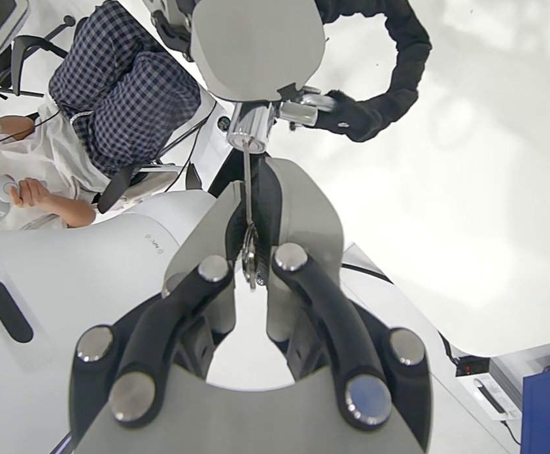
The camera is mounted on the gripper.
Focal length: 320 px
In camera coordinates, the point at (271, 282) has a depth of 8.6 centimeters.
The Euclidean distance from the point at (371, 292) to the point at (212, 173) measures 87.6 centimeters.
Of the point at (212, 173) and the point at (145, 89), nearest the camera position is the point at (145, 89).
